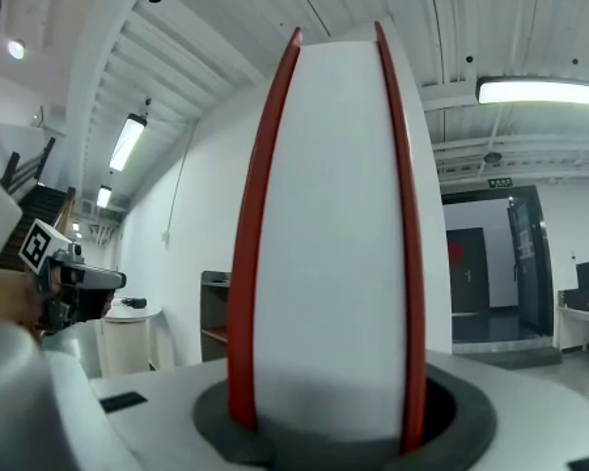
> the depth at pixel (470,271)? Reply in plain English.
Somewhere near 243 centimetres.
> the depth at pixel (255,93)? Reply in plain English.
Somewhere near 137 centimetres.
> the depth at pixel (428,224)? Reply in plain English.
Somewhere near 48 centimetres.
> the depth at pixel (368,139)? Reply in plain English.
Somewhere near 7 centimetres.
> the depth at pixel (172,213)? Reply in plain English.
Somewhere near 175 centimetres.
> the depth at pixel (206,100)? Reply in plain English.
Somewhere near 177 centimetres.
